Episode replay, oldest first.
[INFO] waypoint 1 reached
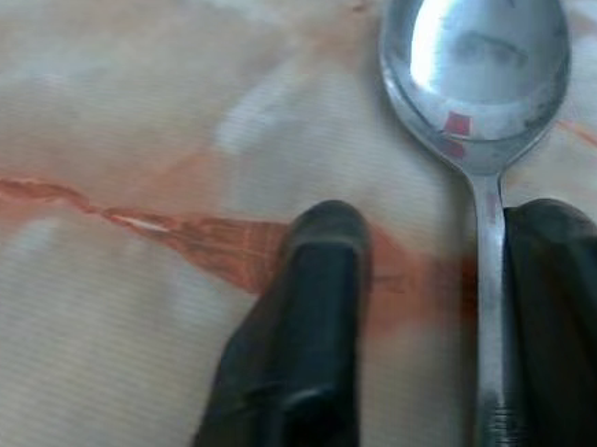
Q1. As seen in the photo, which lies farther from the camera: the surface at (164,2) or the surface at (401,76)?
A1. The surface at (164,2).

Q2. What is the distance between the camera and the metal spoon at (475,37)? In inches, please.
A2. About 5 inches.

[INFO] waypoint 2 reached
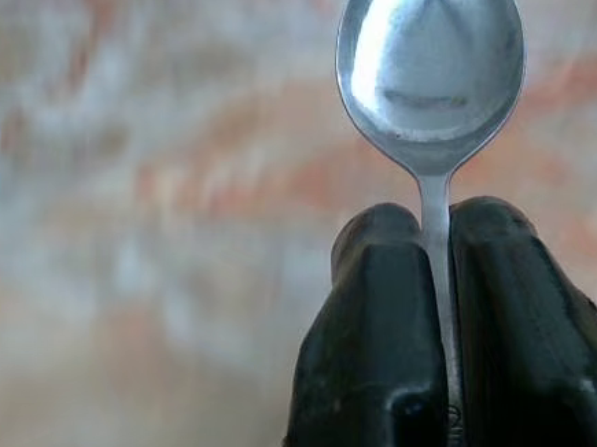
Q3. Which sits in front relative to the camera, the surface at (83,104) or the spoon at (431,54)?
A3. The spoon at (431,54).

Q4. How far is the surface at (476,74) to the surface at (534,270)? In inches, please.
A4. About 2 inches.

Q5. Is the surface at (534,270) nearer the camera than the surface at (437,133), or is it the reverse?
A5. The surface at (534,270).

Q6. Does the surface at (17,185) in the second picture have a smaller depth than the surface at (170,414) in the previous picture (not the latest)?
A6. No.

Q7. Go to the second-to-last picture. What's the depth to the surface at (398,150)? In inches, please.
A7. About 4 inches.

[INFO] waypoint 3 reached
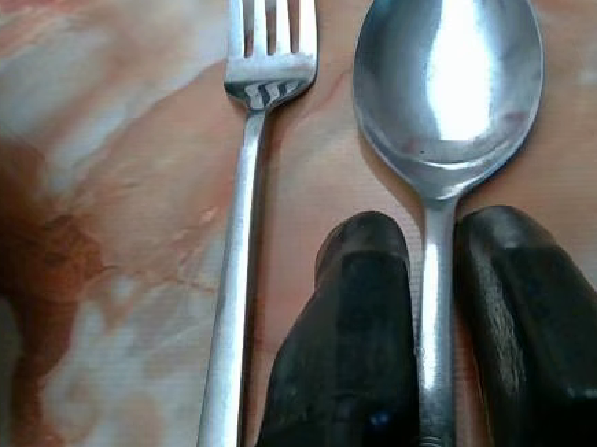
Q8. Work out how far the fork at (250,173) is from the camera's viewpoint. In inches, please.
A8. About 5 inches.

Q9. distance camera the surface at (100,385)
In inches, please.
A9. About 4 inches.

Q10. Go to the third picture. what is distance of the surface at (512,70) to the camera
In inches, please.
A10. About 5 inches.

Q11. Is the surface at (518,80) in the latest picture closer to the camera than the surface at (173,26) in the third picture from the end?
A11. Yes.

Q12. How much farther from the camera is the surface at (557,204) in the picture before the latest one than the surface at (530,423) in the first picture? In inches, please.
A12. 6 inches.

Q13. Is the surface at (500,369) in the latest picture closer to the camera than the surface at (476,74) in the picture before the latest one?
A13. Yes.

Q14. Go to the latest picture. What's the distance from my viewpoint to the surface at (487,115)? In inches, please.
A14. About 5 inches.

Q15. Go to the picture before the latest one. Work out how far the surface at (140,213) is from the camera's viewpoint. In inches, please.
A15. About 10 inches.

